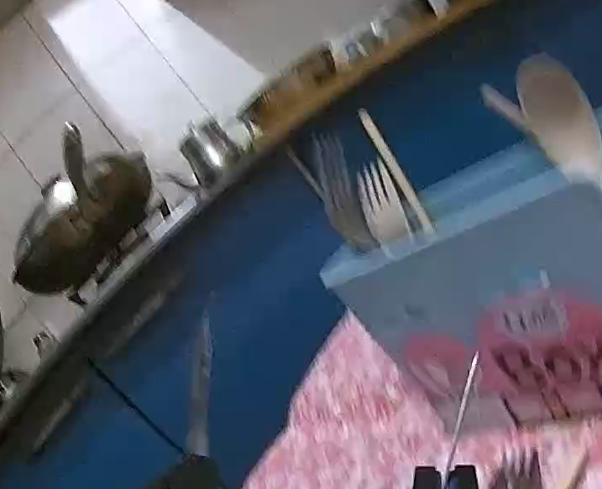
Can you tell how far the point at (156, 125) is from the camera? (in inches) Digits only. 44.7
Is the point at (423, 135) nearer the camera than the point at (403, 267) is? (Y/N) N
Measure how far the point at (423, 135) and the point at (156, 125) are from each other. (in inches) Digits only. 25.8
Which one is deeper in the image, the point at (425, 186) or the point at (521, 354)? point at (425, 186)
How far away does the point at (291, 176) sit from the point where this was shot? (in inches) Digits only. 27.3
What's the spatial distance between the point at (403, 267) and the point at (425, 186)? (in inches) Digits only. 21.8
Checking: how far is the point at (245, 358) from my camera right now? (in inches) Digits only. 26.6
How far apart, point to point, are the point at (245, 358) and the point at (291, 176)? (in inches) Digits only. 9.7
